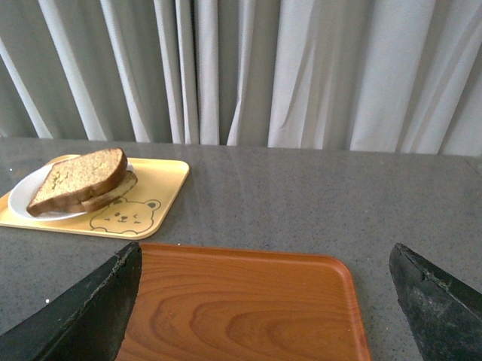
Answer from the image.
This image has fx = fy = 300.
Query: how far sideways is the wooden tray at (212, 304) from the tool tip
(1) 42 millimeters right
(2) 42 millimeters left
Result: (2) 42 millimeters left
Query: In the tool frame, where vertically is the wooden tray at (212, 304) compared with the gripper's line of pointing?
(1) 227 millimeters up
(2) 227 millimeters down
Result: (2) 227 millimeters down
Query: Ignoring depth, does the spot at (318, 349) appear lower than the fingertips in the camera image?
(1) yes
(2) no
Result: (1) yes
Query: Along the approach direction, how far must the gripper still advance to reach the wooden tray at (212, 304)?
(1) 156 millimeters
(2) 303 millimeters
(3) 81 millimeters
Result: (1) 156 millimeters
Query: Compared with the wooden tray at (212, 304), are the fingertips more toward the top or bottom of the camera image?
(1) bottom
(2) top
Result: (2) top
